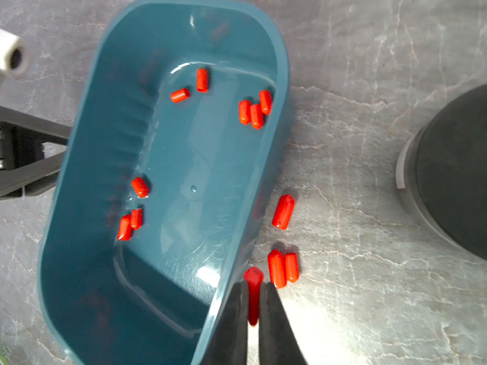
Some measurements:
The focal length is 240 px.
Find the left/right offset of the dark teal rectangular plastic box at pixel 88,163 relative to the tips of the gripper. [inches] It comes to 5.5 inches to the left.
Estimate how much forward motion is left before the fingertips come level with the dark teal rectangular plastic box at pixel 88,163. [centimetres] 11.6 centimetres from the fingertips.
